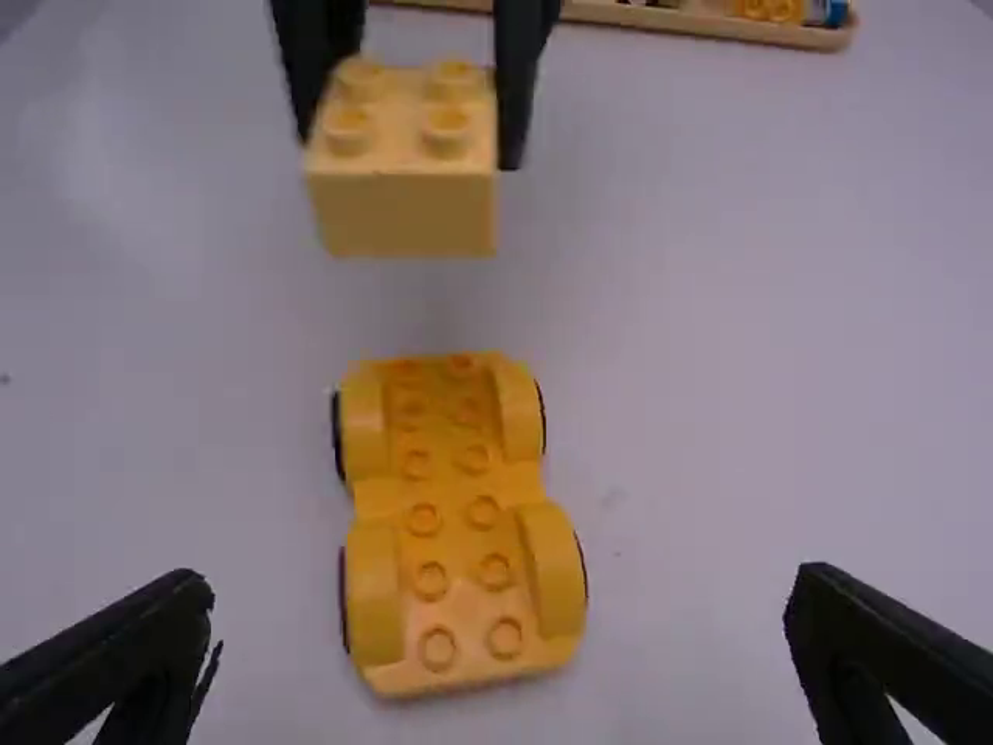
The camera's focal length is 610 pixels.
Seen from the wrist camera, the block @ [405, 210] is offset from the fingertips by 1.7 cm left.
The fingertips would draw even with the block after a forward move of 3.6 cm.
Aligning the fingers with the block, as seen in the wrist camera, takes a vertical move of 5.3 cm up.
